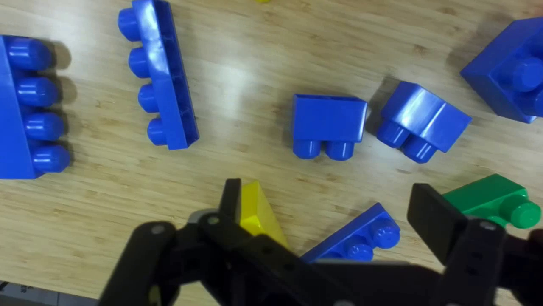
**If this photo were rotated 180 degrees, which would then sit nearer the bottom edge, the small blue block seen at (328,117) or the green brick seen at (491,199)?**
the small blue block

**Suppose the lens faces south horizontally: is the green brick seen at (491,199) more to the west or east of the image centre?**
west

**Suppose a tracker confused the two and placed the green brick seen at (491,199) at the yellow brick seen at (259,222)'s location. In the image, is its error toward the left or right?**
left

